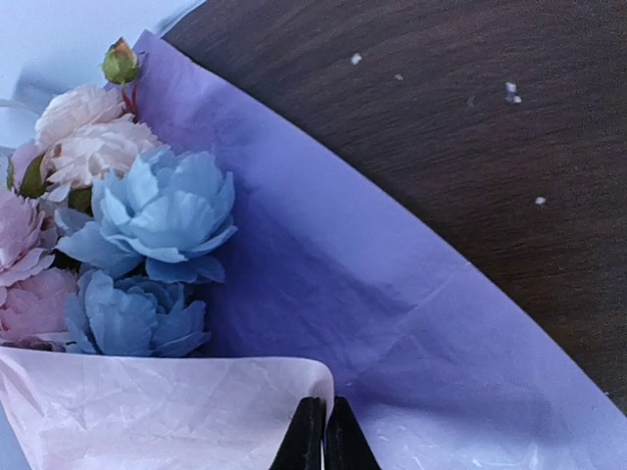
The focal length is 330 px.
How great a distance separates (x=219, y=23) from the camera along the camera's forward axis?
15.8 centimetres

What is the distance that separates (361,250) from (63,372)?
0.121m

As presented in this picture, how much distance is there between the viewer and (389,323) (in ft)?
0.324

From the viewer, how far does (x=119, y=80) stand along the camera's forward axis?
0.182 metres

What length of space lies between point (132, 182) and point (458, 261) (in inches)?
4.39

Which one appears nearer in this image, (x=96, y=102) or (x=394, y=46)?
(x=394, y=46)

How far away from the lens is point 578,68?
76 millimetres

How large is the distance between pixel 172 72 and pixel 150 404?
0.581 feet

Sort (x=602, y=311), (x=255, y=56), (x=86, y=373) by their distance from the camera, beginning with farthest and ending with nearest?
1. (x=255, y=56)
2. (x=86, y=373)
3. (x=602, y=311)

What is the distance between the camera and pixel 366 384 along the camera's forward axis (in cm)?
10.0

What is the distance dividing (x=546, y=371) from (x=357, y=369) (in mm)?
61

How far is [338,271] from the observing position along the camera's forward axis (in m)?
0.109

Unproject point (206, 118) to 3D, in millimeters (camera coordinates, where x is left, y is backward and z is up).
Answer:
(56, -152, 57)

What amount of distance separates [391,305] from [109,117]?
0.625 feet

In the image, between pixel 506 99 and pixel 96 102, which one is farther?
pixel 96 102

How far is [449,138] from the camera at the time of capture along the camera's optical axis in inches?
3.86

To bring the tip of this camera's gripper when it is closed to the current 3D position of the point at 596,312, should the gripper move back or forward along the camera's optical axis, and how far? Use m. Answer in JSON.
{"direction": "back", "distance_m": 0.020}

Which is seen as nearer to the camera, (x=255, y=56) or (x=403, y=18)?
(x=403, y=18)

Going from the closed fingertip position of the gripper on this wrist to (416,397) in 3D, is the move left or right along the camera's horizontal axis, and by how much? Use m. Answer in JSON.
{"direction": "right", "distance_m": 0.029}

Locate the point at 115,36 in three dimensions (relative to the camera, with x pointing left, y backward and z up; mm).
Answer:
(165, -202, 160)

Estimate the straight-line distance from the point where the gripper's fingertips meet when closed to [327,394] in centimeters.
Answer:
0.6

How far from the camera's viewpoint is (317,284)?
112 mm

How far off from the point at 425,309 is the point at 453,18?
0.338 ft

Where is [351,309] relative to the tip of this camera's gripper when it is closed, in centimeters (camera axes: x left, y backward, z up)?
(-0.9, -1.3, 3.0)

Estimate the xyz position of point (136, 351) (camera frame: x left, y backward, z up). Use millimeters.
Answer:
(64, -100, -42)

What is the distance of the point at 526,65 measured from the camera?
0.085m

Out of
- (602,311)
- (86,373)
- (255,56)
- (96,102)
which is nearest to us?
(602,311)
